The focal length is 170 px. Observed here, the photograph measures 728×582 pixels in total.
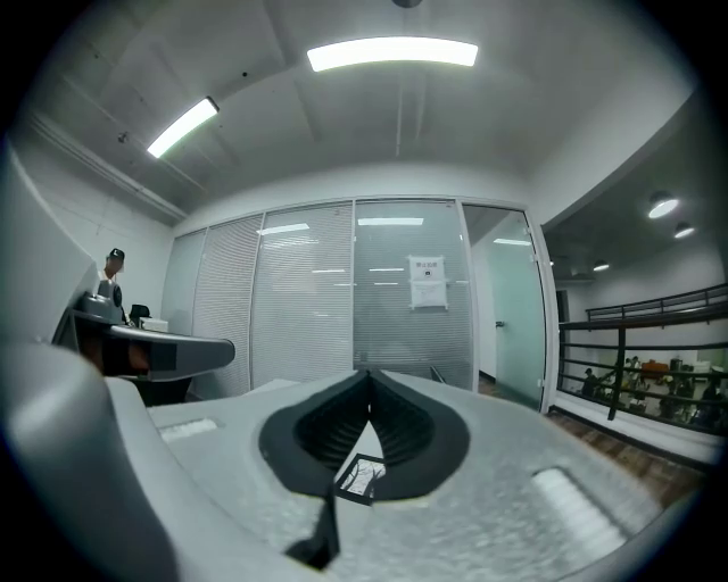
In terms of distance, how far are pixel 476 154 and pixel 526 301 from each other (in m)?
2.095

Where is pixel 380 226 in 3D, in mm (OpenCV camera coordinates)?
(130, -627, 1716)

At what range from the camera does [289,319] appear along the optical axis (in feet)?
5.336

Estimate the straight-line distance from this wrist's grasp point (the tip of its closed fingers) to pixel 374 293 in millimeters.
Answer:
1498

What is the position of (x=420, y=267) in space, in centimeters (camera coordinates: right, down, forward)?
(50.3, -19.1, 161.0)

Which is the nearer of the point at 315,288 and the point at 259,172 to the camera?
the point at 315,288

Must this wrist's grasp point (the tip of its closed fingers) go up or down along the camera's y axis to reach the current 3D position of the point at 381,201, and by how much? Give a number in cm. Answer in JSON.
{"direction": "up", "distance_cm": 99.2}

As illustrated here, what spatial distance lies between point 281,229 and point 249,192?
3.214 ft

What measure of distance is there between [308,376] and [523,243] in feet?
9.344

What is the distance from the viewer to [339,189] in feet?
6.068

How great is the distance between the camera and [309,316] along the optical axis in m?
1.615

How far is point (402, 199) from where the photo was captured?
5.740ft

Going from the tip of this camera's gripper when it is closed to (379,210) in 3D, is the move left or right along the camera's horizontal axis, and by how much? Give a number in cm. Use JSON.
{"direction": "right", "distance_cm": 12.9}

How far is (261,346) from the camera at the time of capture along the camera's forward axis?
1.605m

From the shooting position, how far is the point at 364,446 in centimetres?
44.7

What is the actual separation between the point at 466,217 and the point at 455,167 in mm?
714

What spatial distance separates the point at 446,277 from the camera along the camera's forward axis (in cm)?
157.5

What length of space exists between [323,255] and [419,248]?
963 mm

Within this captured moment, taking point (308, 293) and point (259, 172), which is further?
point (259, 172)

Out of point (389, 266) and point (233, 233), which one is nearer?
point (389, 266)

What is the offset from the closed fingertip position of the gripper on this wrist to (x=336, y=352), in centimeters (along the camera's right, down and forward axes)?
(-28.9, 55.9, 143.1)

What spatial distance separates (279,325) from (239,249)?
3.698ft

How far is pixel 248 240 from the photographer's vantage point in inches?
72.45

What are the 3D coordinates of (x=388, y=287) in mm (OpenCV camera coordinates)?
(193, -5, 1603)

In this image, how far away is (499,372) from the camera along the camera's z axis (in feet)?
7.383
